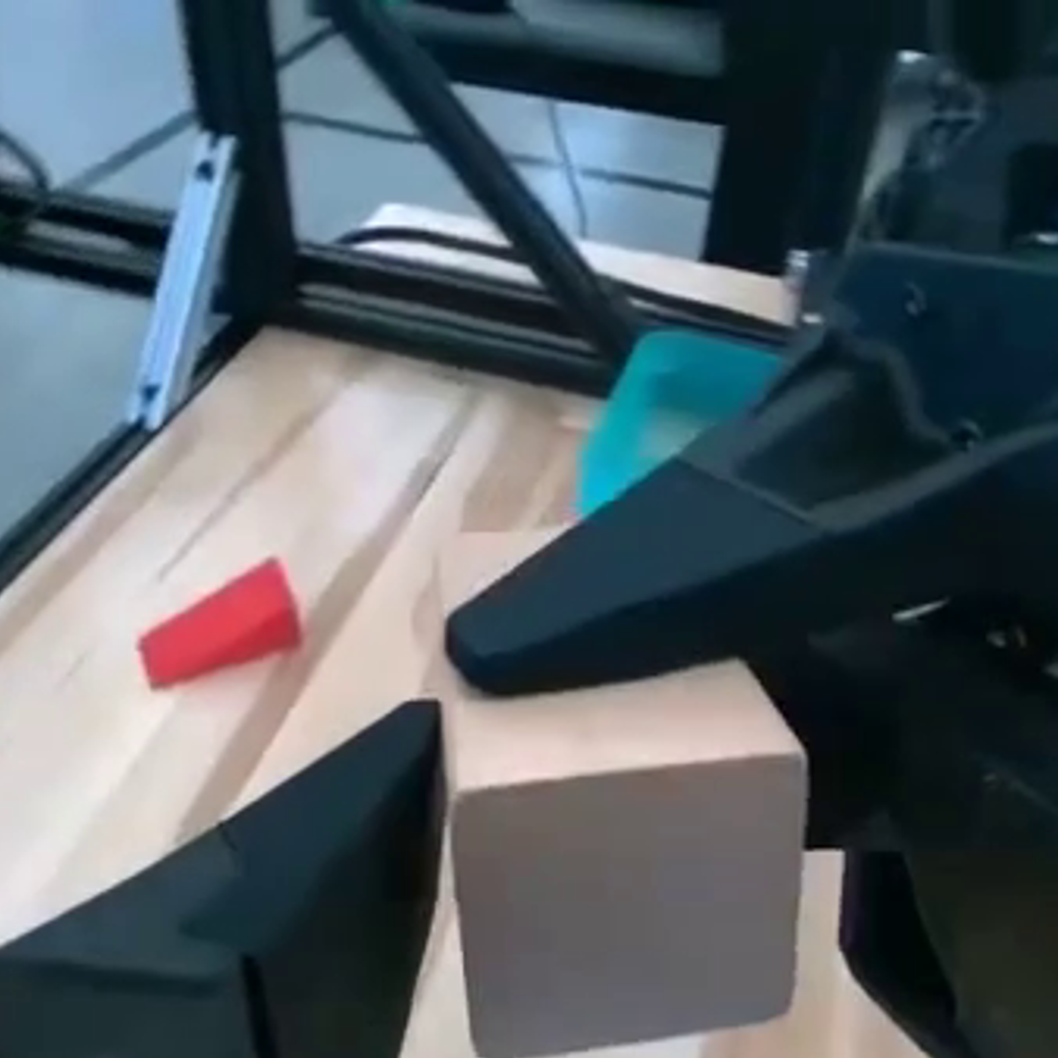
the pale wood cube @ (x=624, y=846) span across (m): 0.032
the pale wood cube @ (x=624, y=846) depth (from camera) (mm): 89
